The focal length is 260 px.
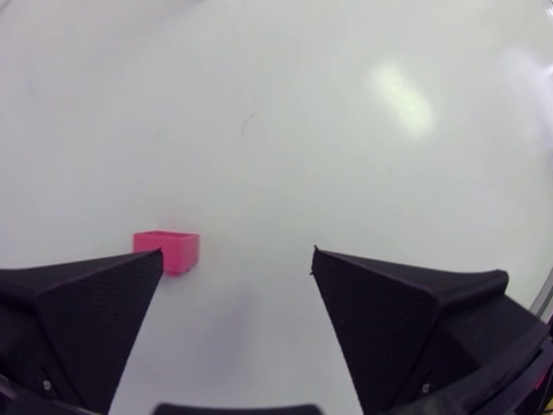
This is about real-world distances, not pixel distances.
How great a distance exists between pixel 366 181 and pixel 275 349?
5.08 inches

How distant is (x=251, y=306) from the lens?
0.163 metres

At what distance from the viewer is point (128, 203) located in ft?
0.537

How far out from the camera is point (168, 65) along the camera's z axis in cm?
16.7

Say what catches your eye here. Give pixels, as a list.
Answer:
- pink brick [168,250]

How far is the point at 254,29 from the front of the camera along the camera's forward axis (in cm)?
16.9

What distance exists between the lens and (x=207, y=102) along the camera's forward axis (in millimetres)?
167

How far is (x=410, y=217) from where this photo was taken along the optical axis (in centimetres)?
16.7

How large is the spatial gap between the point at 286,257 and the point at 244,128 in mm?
88

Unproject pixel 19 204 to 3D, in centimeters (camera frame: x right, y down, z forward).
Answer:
(-24.6, 0.3, 16.1)

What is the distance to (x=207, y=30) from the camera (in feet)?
0.553

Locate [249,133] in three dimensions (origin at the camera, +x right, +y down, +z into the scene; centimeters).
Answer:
(-1.7, -4.9, 16.7)

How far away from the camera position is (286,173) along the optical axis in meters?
0.166

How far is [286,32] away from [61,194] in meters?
0.227

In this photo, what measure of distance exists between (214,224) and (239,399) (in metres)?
0.139
